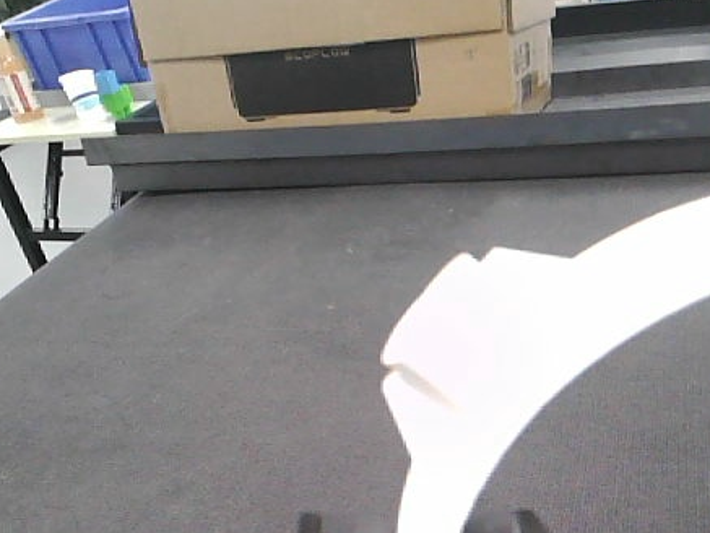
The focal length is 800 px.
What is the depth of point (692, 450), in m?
0.511
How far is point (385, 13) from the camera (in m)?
0.878
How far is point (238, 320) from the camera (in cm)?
75.2
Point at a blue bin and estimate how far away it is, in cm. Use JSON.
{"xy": [82, 30], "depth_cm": 156.2}
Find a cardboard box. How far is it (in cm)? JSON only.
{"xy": [471, 75], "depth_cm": 88.6}
